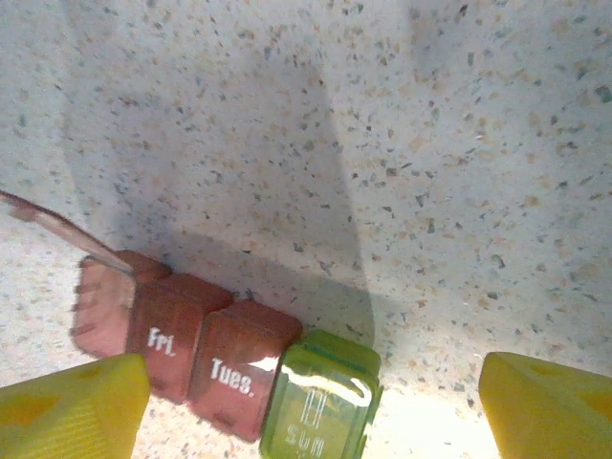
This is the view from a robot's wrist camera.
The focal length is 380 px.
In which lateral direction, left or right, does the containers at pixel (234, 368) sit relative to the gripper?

Left.

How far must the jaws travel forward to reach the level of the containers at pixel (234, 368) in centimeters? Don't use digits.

Two centimetres.

